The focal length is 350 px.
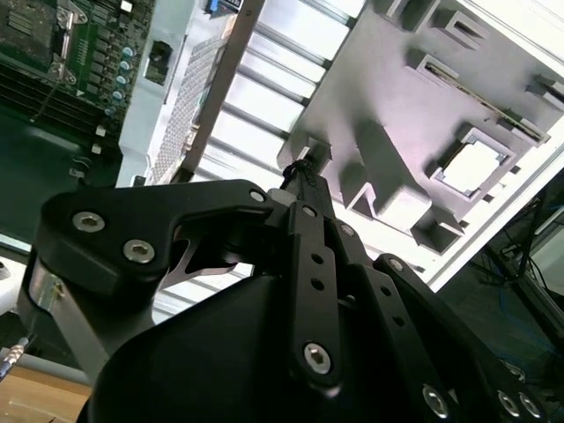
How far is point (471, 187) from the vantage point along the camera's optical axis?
358 millimetres

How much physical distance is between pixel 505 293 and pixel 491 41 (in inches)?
63.08

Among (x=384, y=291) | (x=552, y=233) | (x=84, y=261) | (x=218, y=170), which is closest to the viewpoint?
(x=84, y=261)

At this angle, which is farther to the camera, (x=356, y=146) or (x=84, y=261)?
(x=356, y=146)

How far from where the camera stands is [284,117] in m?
0.351

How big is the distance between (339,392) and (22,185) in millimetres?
311

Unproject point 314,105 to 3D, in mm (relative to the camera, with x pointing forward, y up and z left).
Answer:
(337, 100, -32)

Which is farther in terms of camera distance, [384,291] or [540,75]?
[540,75]

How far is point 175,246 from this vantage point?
9.9 cm

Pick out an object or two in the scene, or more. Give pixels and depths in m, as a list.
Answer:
- cpu (476, 162): 0.343 m

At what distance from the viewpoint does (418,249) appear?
431mm

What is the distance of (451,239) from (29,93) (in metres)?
0.444

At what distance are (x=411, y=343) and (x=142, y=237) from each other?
6.6 cm

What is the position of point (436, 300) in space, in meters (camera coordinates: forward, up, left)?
(0.111, -0.029, -0.050)

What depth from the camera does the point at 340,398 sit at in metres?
0.067

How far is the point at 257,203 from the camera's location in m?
0.114

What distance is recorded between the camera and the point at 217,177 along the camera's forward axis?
1.276 ft

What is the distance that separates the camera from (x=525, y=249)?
1111 mm
